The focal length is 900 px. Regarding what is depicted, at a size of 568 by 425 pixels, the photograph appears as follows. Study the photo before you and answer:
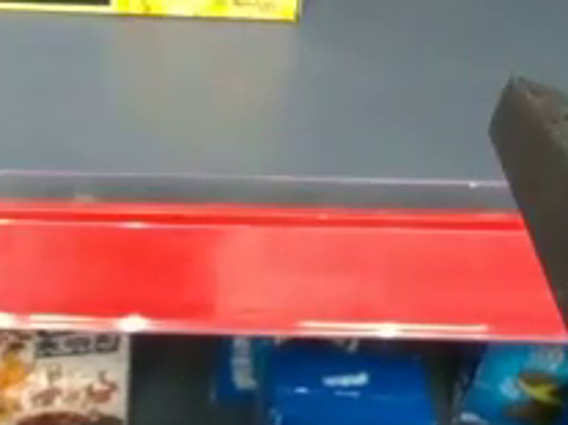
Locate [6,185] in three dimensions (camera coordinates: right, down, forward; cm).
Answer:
(-8.3, -0.8, 26.3)

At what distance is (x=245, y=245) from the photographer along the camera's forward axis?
0.900 feet

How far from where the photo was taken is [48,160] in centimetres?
26.8

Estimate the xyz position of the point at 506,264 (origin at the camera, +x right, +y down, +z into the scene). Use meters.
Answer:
(0.063, 0.015, 0.292)

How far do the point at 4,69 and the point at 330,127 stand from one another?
110 millimetres

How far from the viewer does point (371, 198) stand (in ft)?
0.94

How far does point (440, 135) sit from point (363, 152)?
2.8 cm

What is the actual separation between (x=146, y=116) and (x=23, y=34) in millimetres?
61

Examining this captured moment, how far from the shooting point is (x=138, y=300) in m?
0.28

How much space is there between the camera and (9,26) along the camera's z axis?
0.31 meters

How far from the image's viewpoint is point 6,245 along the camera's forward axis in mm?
260

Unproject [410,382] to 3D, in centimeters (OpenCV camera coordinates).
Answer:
(7.3, 10.3, 59.4)

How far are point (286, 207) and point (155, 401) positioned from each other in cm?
43.4

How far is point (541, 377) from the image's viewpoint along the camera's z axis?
68.3cm

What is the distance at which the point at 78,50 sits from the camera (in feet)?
1.01

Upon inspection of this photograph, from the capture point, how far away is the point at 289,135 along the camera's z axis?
29.5cm

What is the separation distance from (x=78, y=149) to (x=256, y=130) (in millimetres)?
58
